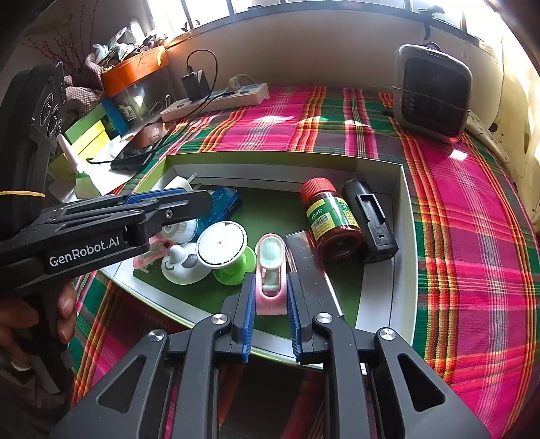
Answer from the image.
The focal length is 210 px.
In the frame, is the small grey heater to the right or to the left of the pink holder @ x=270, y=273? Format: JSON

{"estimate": "right"}

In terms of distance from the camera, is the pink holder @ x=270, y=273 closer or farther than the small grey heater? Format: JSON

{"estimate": "closer"}

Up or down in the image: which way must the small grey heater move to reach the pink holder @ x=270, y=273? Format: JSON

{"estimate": "down"}

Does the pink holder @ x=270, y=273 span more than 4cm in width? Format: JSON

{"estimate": false}

